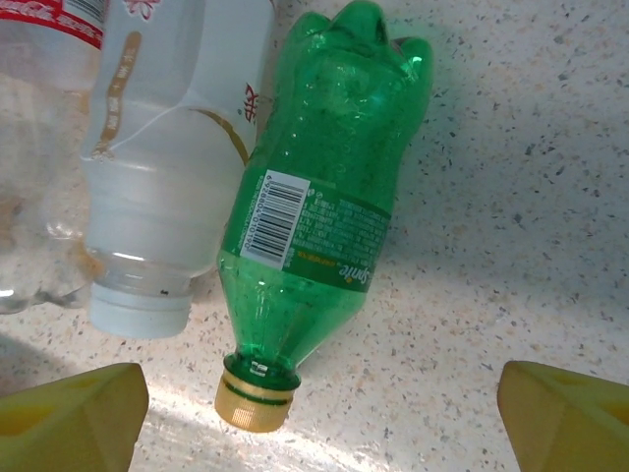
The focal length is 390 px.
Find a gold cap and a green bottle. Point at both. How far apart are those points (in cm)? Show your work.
Gold cap: at (251, 398), depth ≈ 14.4 cm
Green bottle: at (324, 217), depth ≈ 12.7 cm
Gap across the image ≈ 7.2 cm
Depth gap = 14.4 - 12.7 = 1.7 cm
Straight-line distance = √(gap across the image² + depth gap²) = √(7.2² + 1.7²) = 7.4 cm
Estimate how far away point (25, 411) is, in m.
0.070
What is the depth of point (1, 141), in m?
0.217
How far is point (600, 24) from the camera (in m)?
0.172
